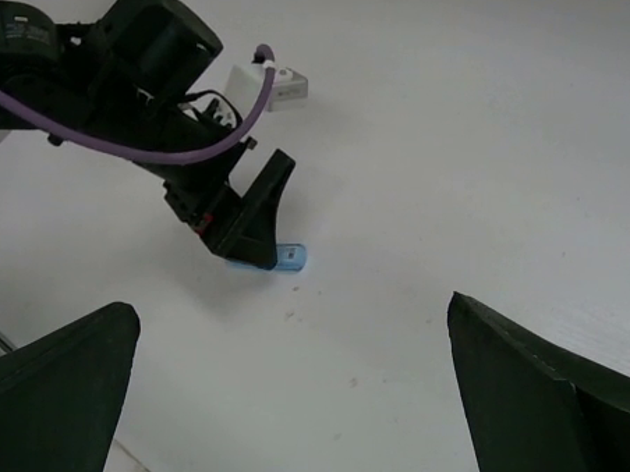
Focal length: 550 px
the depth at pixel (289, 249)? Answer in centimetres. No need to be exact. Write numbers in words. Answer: fifty-four centimetres
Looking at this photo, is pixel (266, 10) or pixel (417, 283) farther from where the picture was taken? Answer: pixel (266, 10)
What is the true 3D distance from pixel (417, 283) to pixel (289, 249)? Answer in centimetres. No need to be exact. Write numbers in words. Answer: thirteen centimetres
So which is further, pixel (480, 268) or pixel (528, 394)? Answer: pixel (480, 268)
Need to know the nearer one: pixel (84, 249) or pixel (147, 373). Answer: pixel (147, 373)
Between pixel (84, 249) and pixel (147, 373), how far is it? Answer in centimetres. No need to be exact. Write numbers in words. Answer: nineteen centimetres
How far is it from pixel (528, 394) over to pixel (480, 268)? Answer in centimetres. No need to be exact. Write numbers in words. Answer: forty-one centimetres
